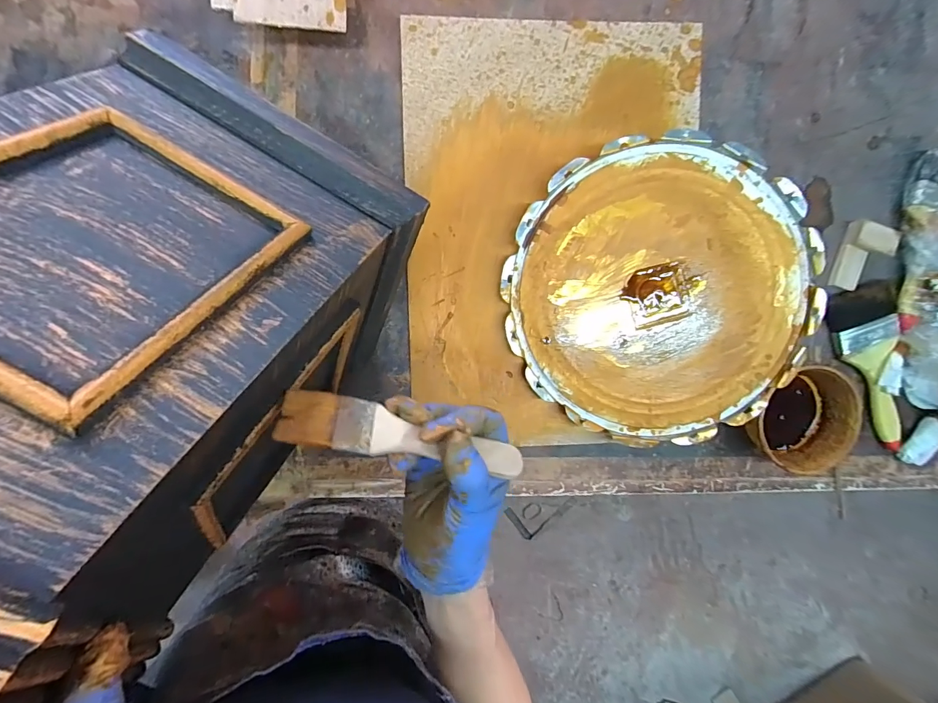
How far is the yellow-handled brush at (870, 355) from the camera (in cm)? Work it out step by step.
Opposite edges: (883, 279), (892, 452)
Real size parallel to the image plane ≈ 20.3 cm
Size in the image = sqrt((892 - 883)^2 + (452 - 279)^2) = 173 px
Focal length ≈ 410 px
Depth = focal length * real size / size in the image = 410 * 20.3 / 173 = 48.1 cm
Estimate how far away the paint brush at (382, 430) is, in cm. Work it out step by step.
Opposite edges: (279, 414), (520, 453)
Real size parallel to the image plane ≈ 13.9 cm
Size in the image = sqrt((520 - 279)^2 + (453 - 414)^2) = 244 px
Depth = focal length * real size / size in the image = 410 * 13.9 / 244 = 23.4 cm
